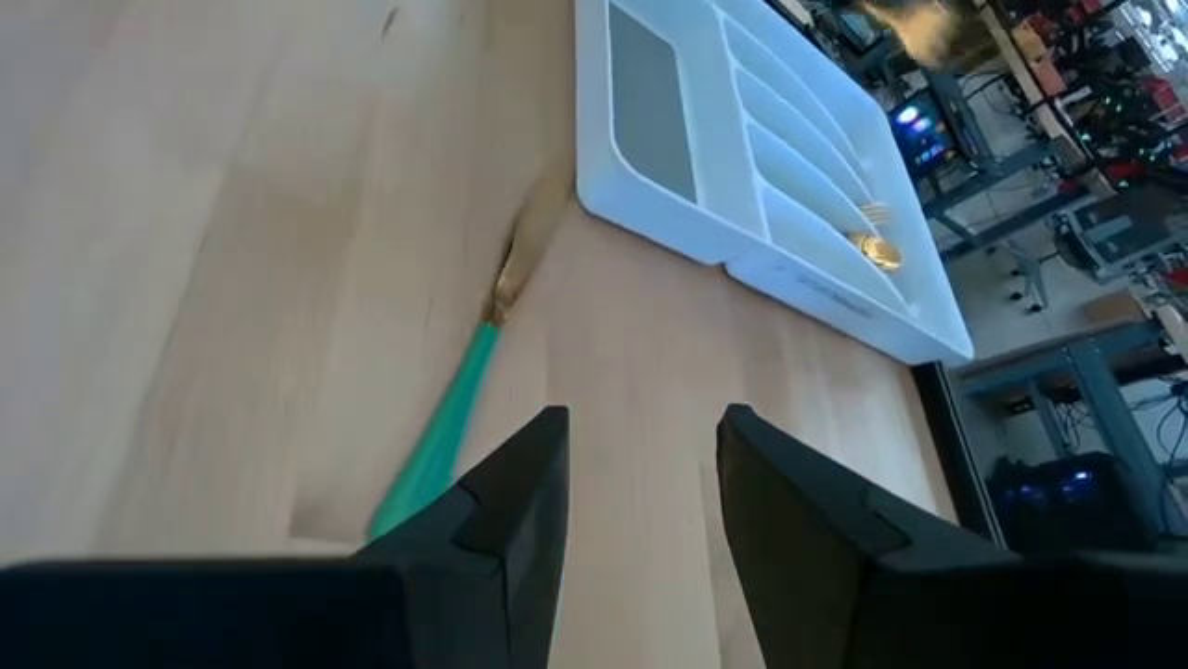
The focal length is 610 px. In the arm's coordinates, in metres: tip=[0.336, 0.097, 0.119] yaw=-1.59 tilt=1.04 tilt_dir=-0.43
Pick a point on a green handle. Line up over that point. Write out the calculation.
Green handle: pixel (422, 482)
Going straight down, the gripper lands at: (393, 561)
Gap right in the image ~ 0.004 m
Gap up in the image ~ 0.029 m
Image right, in the arm's axes = (cos(yaw), sin(yaw)) = (cos(-1.59), sin(-1.59)) = (-0.019, -1.000)
Image up, in the arm's axes = (-sin(yaw), cos(yaw)) = (1.000, -0.019)
Move = gap right * image right + gap up * image up = 0.004 * (-0.019, -1.000) + 0.029 * (1.000, -0.019) = (0.029, -0.005) m
Target = tip + move = (0.336, 0.097) + (0.029, -0.005) = (0.365, 0.092) m
Length of the move = sqrt(0.029**2 + (-0.005)**2) = 0.029 m
Lined up already (within 0.02 m)? 0.029 >= 0.02, so no
